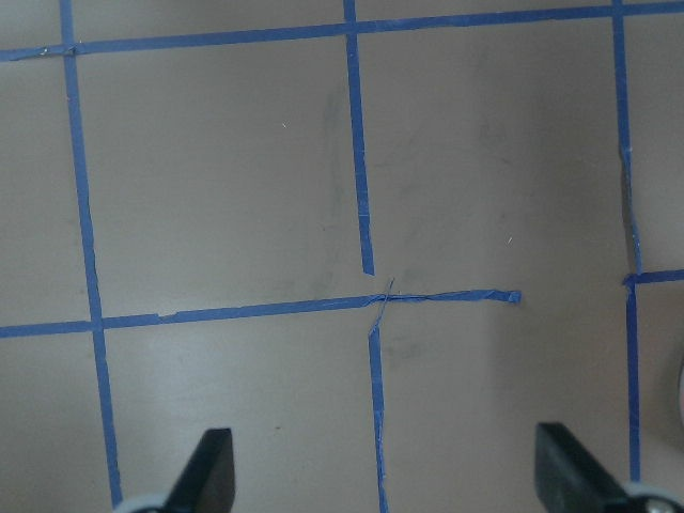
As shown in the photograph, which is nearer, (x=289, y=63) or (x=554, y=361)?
(x=289, y=63)

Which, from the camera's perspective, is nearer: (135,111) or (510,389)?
(135,111)

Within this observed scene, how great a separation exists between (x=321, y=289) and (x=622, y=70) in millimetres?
329

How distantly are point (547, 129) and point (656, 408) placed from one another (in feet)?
0.914

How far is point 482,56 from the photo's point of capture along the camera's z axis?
16.97 inches

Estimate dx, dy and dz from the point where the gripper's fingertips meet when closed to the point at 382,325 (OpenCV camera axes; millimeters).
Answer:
(23, 3, 286)

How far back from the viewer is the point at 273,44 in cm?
42.5

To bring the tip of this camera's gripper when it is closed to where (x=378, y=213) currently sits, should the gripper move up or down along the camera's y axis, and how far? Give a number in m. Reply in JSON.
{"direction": "up", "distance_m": 0.098}

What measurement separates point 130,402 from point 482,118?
402mm

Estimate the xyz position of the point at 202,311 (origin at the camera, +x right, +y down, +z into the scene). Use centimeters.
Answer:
(-12.5, 4.7, 44.0)

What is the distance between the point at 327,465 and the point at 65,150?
1.190 feet

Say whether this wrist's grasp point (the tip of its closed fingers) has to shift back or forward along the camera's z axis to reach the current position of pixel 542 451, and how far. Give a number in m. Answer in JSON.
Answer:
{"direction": "back", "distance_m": 0.021}

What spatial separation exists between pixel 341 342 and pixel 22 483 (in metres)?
0.316

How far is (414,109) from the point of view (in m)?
0.433

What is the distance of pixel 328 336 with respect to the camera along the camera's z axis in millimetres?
446

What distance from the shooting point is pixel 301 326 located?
44.4cm

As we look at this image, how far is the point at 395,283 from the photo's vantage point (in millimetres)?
444

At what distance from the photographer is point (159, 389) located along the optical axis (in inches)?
17.50

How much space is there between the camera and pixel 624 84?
1.433 feet

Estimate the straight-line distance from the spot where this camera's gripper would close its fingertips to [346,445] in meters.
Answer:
0.314

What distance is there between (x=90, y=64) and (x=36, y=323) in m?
0.230

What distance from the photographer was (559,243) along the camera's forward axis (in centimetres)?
44.6

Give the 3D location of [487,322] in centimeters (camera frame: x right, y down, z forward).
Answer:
(13.1, 5.8, 44.9)

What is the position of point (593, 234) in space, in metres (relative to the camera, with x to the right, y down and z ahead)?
(0.225, -0.021, 0.446)
